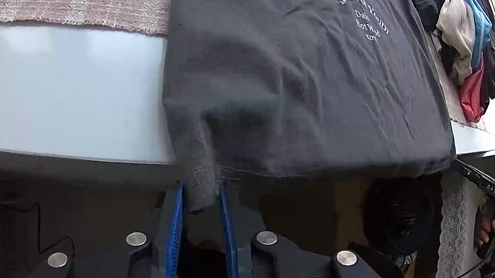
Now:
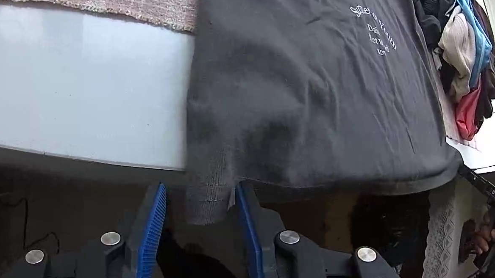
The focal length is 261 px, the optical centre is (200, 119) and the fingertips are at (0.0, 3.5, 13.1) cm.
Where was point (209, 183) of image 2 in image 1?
[192, 176]
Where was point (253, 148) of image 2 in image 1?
[231, 141]
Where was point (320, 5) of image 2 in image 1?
out of view
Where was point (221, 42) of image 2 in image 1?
[192, 42]
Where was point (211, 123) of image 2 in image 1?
[186, 119]
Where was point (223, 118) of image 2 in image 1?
[197, 113]
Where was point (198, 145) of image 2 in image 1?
[176, 140]
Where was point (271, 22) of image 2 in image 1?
[245, 18]
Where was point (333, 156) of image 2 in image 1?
[317, 145]
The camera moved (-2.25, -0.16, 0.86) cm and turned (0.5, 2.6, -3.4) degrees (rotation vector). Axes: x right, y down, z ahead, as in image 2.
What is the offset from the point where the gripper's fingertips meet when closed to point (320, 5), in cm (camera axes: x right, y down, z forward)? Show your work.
In image 1: out of view, so can't triangulate
Depth ≈ 21.4 cm
Right of the camera ≈ 11.5 cm
Down from the camera ≈ -11.0 cm
From the fingertips = (right, down, depth) − fingertips = (11.5, -11.0, 21.4) − (0.0, 3.5, 13.1) = (11.5, -14.5, 8.3) cm
Between the fingers? no
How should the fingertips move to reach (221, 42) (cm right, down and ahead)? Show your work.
In image 1: (192, 42)
Lens distortion: small
Without the rotation = (192, 42) rotated by (-0.5, -2.6, 3.4) degrees = (185, 44)
Parallax in x = 185 − 221 = -36 px
Pixels from centre = 185 − 200 = -15 px
Depth = (focal length × move right − pixels from centre × move ahead) / parallax = (261 × (-2.25) − (-15) × 0.86) / (-36) = (-587.25 − (-12.9)) / (-36) = -574.35 / (-36) = 16.0 cm
Right of the camera ≈ 1.3 cm
Down from the camera ≈ -4.9 cm
From the fingertips = (right, down, depth) − fingertips = (1.3, -4.9, 16.0) − (0.0, 3.5, 13.1) = (1.3, -8.4, 2.9) cm
Between the fingers? no
